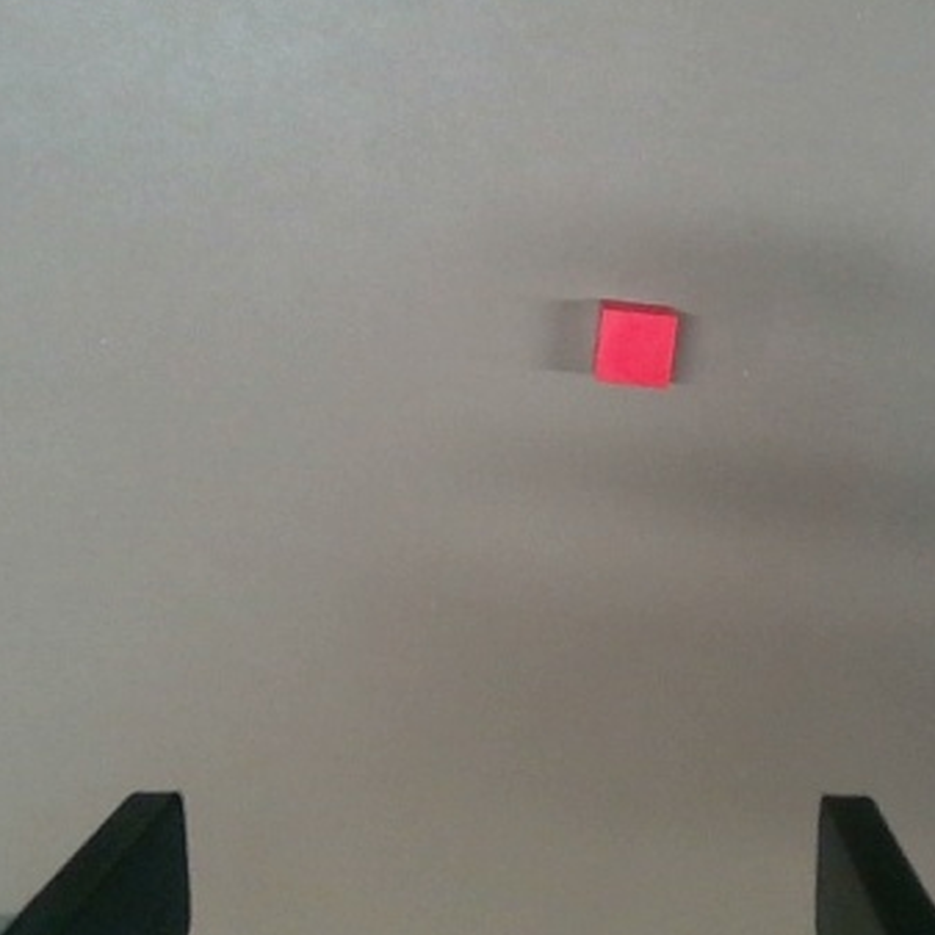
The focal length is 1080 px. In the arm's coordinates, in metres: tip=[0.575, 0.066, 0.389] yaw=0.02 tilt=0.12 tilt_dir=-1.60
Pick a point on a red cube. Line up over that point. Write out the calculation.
Red cube: at (634, 338)
Going straight down, the gripper lands at: (556, 422)
Offset right in the image: about 0.038 m
Offset up in the image: about 0.044 m
Image right, in the arm's axes = (cos(yaw), sin(yaw)) = (cos(0.02), sin(0.02)) = (1.000, 0.020)
Image up, in the arm's axes = (-sin(yaw), cos(yaw)) = (-0.020, 1.000)
Move = offset right * image right + offset up * image up = 0.038 * (1.000, 0.020) + 0.044 * (-0.020, 1.000) = (0.037, 0.045) m
New position = tip + move = (0.575, 0.066) + (0.037, 0.045) = (0.612, 0.111) m
Length of the move = sqrt(0.037^2 + 0.045^2) = 0.058 m
Lined up before moving (within 0.02 m)? 0.058 >= 0.02, so no
